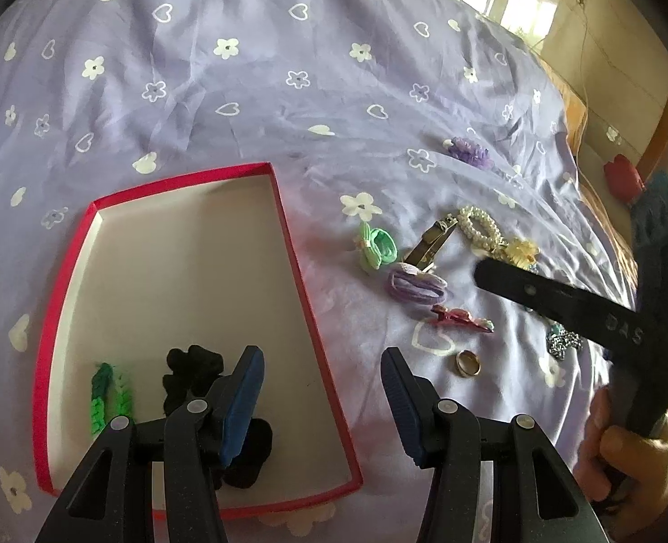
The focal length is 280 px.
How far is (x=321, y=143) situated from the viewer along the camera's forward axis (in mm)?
330

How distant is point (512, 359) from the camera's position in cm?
19.4

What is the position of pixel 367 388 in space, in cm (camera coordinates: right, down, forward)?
(2.2, 7.5, 16.8)

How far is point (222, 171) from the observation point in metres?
0.260

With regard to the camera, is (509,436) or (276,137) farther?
(276,137)

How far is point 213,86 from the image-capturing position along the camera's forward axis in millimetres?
346

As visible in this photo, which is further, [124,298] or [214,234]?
[214,234]

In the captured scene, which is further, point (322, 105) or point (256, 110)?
point (322, 105)

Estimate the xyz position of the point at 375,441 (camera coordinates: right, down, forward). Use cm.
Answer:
(2.6, 10.2, 14.4)

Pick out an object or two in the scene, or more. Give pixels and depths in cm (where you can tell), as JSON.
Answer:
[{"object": "green braided band", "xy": [110, 396]}, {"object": "watch", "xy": [430, 248], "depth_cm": 21.5}, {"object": "bed", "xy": [245, 99], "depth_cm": 35.4}, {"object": "gold ring", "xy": [469, 362]}, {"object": "purple hair tie", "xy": [418, 284]}, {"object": "pearl bracelet", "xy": [479, 227]}]

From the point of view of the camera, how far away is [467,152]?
0.386 metres

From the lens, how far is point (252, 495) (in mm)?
113

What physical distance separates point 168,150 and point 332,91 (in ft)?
0.950

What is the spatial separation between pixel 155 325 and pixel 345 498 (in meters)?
0.174

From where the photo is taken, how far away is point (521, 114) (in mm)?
494

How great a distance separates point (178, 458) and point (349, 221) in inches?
9.50

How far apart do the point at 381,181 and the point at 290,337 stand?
21.4 cm

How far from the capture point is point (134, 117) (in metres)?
0.295
